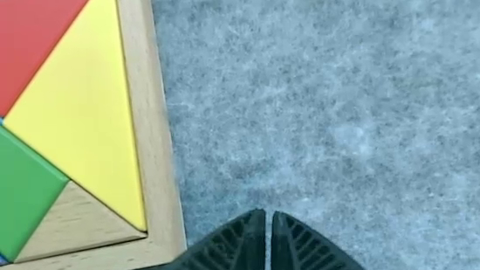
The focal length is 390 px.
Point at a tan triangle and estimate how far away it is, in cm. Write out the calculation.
Position in the image: (74, 225)
Edge pixels: (68, 183), (81, 249)
Size in the image = √((81 − 68)² + (249 − 183)²) = 67 px
True size ≈ 2.3 cm
Distance from the camera = focal length × true size ÷ size in the image = 390 × 2.3 ÷ 67 = 13.4 cm
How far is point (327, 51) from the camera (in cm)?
14.5
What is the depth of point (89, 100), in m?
0.14
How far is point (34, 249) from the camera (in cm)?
13.6
